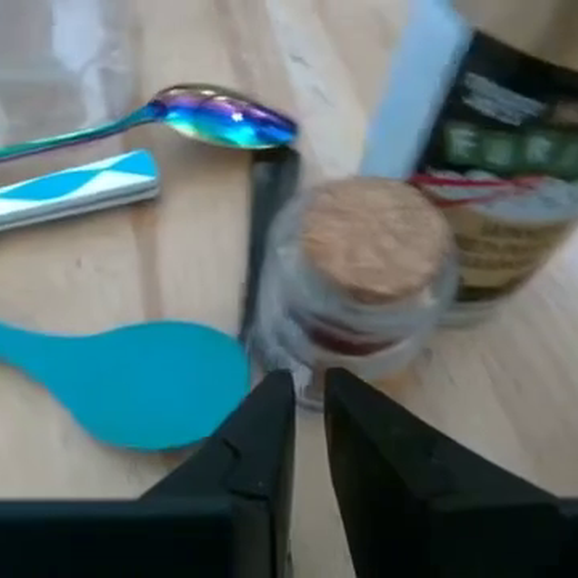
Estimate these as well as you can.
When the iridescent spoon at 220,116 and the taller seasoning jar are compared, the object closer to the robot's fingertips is the taller seasoning jar.
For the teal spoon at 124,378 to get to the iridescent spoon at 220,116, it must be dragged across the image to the right.
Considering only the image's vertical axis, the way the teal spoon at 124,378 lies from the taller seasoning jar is down.
